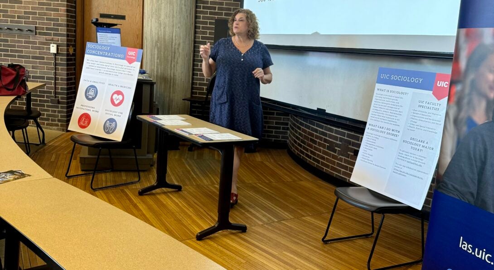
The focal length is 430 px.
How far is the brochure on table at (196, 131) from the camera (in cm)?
321.5
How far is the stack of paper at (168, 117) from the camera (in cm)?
375.2
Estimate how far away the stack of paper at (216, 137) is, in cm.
304.7
